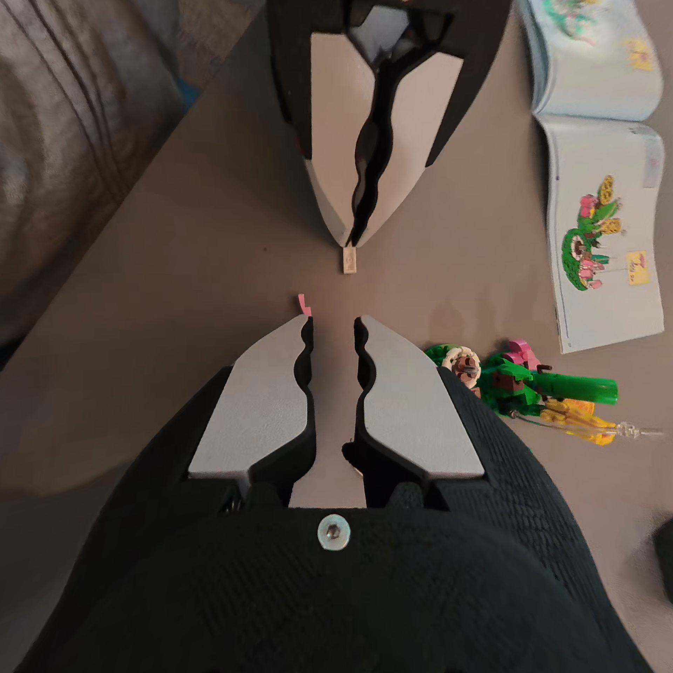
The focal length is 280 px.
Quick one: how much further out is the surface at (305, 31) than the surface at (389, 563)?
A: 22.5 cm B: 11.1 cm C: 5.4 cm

C

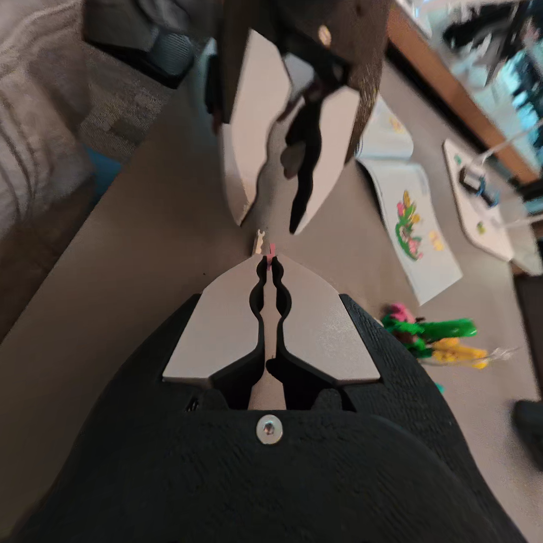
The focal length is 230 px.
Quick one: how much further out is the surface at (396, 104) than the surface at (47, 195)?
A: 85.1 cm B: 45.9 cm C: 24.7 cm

C

